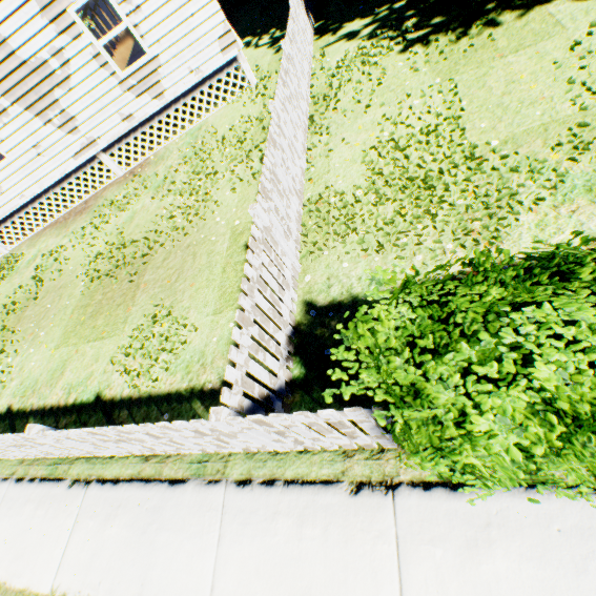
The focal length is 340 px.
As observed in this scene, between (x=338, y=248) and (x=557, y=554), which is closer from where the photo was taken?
(x=557, y=554)

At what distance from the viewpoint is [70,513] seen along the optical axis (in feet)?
14.2

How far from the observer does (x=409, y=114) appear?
19.6 feet

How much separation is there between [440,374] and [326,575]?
7.67 ft

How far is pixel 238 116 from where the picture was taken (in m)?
9.24

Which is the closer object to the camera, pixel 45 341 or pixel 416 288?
pixel 416 288

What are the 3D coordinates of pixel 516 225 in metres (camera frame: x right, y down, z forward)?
(2.55, -0.85, 3.94)

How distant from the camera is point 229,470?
3706mm

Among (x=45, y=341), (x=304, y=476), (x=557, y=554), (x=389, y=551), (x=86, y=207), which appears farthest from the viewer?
(x=86, y=207)

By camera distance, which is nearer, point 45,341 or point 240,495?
point 240,495

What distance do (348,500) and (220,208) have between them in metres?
5.81

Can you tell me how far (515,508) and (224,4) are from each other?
2390cm

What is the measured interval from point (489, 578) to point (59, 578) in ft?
15.1

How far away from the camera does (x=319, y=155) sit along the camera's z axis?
6390 mm

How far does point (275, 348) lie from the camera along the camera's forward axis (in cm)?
381

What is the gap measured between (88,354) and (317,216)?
193 inches

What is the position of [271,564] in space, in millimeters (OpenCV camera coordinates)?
(-240, 2437, 3050)

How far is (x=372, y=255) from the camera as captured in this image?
4.61 meters

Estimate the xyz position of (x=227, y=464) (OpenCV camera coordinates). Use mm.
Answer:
(-791, 1864, 3757)

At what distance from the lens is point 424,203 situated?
465 centimetres

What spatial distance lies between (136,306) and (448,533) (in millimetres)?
5946

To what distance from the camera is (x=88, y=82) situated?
8.81 m

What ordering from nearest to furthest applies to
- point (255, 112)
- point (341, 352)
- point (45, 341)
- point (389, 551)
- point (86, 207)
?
point (341, 352)
point (389, 551)
point (45, 341)
point (255, 112)
point (86, 207)
